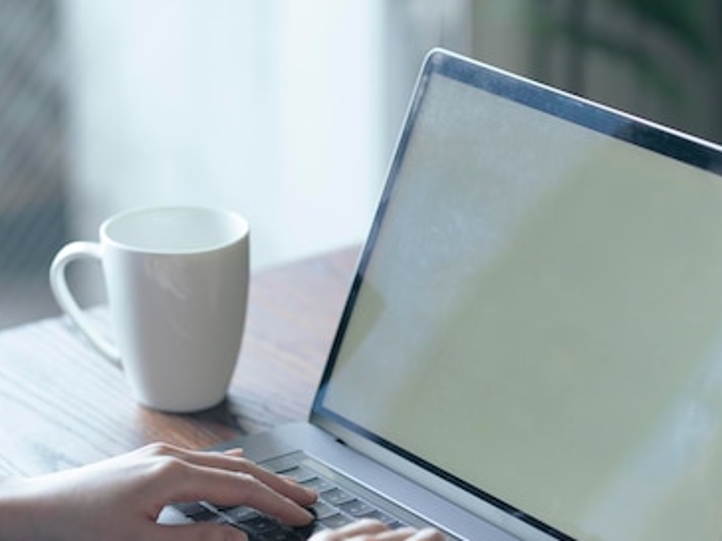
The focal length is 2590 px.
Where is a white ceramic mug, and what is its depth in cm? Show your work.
Position in the image: (167, 300)
Edge pixels: (149, 209), (189, 411)
Apparent span = √((189 − 149)² + (411 − 209)²) = 206 px
Physical span ≈ 11.8 cm
Distance from the camera = focal length × physical span / apparent span = 2590 × 11.8 / 206 = 148.4 cm
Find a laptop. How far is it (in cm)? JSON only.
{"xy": [520, 407], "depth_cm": 134.3}
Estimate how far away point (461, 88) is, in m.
1.378
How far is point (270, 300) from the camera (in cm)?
166.3
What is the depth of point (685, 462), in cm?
125.8
